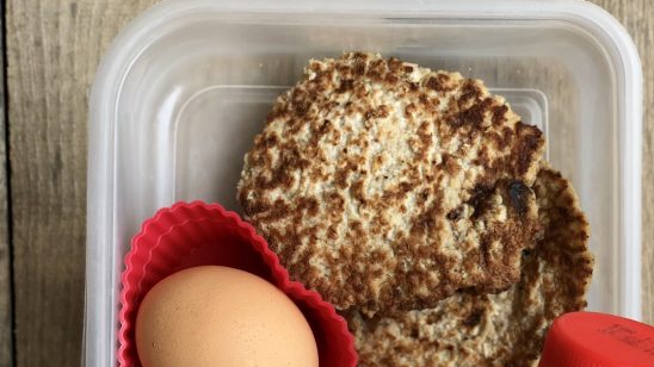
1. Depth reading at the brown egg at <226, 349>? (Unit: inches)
16.8 in
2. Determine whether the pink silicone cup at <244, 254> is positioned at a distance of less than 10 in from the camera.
no
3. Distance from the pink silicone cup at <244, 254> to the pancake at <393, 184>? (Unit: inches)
2.1 in
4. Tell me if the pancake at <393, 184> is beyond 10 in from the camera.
yes
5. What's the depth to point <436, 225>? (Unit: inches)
18.4 in
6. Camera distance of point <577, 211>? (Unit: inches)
18.5 in
